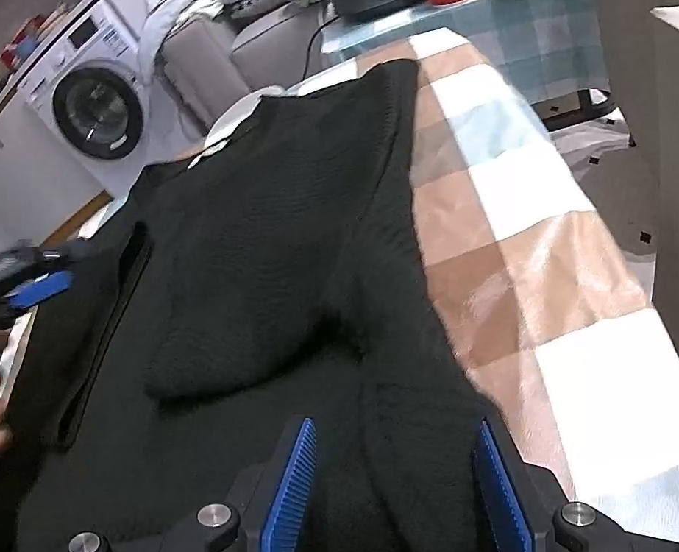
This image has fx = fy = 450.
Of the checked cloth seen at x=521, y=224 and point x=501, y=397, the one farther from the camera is the checked cloth seen at x=521, y=224.
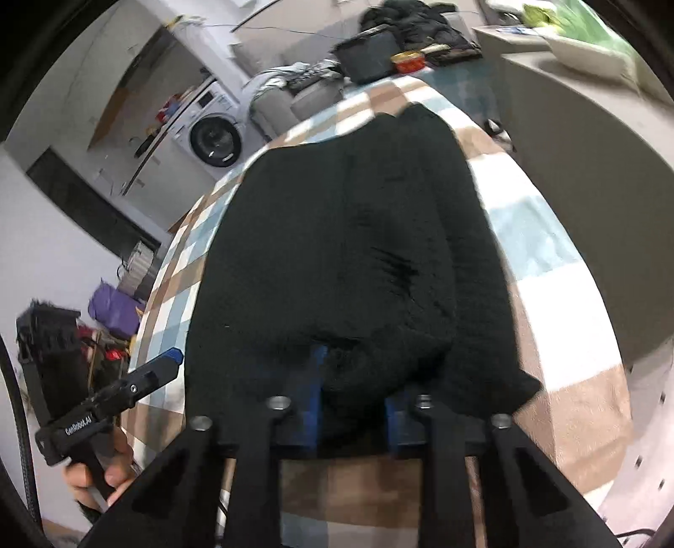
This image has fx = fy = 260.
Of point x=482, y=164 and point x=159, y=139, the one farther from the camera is point x=159, y=139.
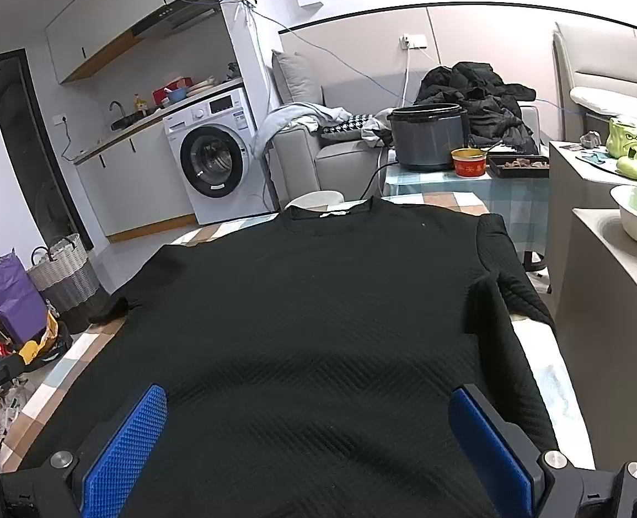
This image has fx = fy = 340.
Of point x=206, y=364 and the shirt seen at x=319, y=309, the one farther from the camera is the shirt seen at x=319, y=309.
